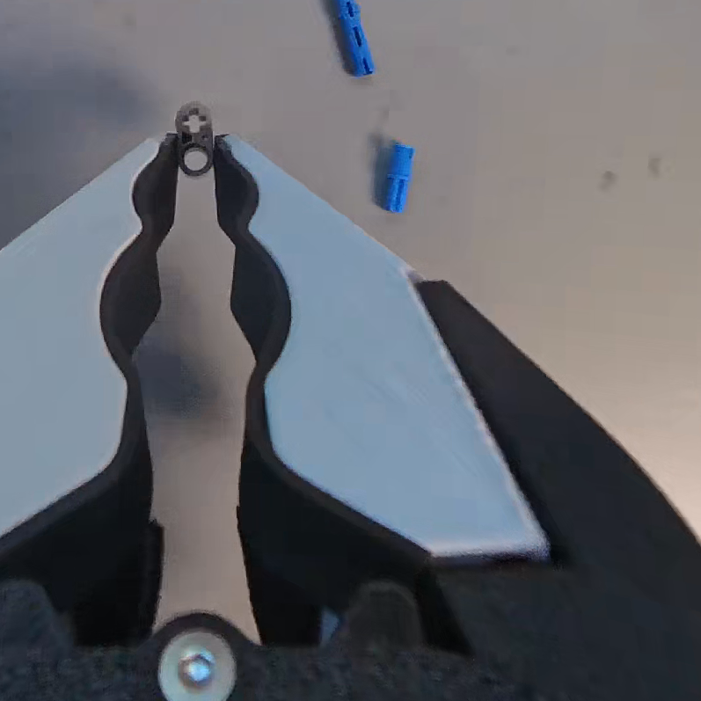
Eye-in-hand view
Q: Which lies at the greater depth: pixel (530, 171) or pixel (500, 355)?
(a) pixel (500, 355)
(b) pixel (530, 171)
A: (b) pixel (530, 171)
Q: Which lies at the greater depth: pixel (4, 615) or pixel (319, 230)?
(a) pixel (319, 230)
(b) pixel (4, 615)
A: (a) pixel (319, 230)
Q: Estimate depth: pixel (638, 246).
(a) 87 mm
(b) 379 mm
(c) 181 mm
A: (c) 181 mm
